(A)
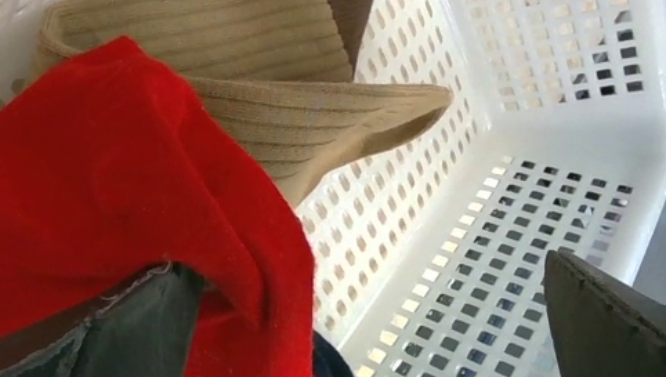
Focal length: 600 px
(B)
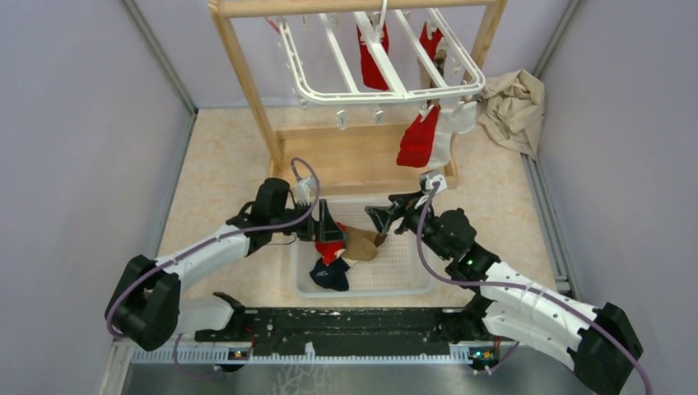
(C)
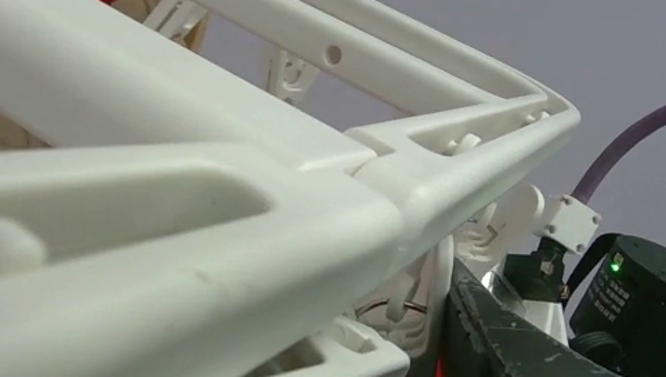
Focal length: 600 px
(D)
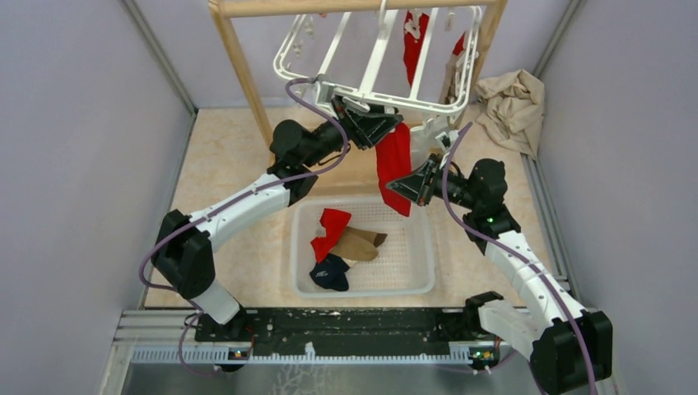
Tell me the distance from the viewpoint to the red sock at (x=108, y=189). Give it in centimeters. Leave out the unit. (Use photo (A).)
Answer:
14.3
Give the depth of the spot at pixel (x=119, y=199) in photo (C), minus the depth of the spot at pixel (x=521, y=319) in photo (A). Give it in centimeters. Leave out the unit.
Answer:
-22.1
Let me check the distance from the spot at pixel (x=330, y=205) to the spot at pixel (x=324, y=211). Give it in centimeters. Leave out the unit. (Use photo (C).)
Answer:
0.2
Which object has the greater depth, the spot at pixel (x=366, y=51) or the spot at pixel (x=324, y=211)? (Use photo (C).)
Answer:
spot at pixel (x=366, y=51)
